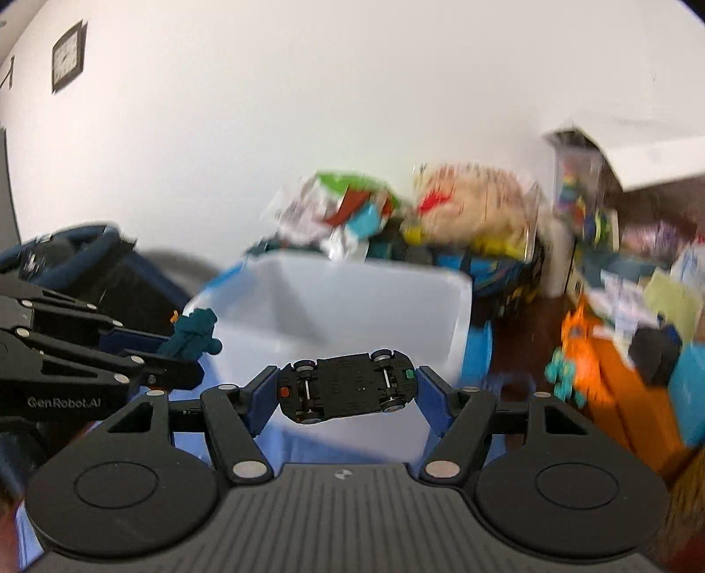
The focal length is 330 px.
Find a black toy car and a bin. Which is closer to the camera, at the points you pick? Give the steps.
Black toy car: at (347, 388), depth ≈ 13.1 cm
Bin: at (352, 300), depth ≈ 41.2 cm
Depths: 13.1 < 41.2
Closer to the camera: black toy car
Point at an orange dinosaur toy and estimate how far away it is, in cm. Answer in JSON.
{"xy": [573, 347], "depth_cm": 33.7}
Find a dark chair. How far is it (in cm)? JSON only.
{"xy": [88, 273], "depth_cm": 49.6}
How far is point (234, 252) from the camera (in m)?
0.92
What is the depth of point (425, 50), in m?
0.54
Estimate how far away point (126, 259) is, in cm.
64.8
